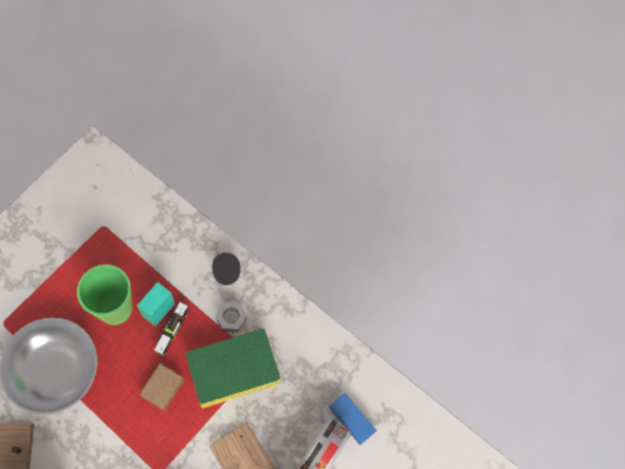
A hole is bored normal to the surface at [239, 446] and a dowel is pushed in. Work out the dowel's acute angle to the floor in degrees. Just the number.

90

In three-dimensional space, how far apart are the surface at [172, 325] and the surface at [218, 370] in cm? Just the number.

9.6

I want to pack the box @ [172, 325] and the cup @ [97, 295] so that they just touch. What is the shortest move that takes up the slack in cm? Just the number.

5.7

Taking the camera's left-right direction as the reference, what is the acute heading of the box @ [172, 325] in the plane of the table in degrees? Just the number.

66

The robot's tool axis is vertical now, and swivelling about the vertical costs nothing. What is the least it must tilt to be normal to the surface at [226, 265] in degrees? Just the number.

0

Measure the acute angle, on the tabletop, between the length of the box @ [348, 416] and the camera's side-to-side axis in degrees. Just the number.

50

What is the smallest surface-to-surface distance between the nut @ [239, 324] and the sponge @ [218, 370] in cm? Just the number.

1.4

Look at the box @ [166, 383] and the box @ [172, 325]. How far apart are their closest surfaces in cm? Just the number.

1.4

